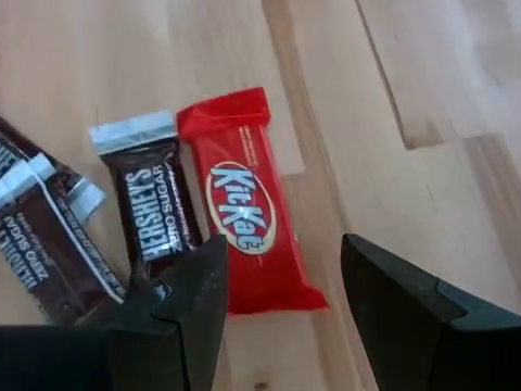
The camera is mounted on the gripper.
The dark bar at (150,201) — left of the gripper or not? Yes.
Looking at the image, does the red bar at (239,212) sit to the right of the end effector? No.
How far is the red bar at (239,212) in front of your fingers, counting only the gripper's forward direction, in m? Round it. 0.02
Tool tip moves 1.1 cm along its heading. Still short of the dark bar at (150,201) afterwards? Yes.
